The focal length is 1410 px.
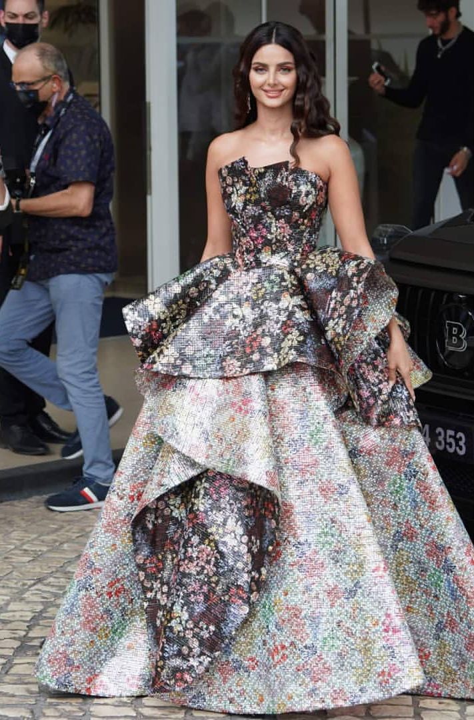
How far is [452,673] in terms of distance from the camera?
3.70 metres

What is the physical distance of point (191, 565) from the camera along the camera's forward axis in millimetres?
3561

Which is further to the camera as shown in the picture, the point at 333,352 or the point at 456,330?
the point at 456,330

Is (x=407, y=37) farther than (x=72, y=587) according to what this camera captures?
Yes

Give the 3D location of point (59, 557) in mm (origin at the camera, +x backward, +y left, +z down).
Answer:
(-5066, 640, 708)

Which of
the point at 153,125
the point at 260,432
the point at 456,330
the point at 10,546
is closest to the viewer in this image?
the point at 260,432

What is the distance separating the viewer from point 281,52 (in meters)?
3.82

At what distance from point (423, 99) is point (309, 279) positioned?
569 centimetres

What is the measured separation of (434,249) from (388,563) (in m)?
1.19

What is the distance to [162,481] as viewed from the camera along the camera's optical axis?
11.8 feet

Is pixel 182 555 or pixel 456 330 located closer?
pixel 182 555

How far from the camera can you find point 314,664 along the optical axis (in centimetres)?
348

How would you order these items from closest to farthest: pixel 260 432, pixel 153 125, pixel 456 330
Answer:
pixel 260 432, pixel 456 330, pixel 153 125

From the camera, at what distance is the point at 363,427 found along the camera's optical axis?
12.2 feet

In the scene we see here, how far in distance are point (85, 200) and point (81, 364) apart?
0.67m

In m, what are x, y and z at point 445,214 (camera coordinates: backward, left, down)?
(-10.01, -1.48, -1.03)

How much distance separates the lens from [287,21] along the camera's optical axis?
9.06 metres

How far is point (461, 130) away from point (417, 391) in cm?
497

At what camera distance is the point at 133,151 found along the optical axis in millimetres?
10500

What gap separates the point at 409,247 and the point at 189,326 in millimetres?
1134

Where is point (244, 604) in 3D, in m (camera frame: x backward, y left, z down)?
(-3.51, -0.02, 0.61)

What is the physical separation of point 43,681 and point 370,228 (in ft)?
22.1

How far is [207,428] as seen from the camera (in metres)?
3.57
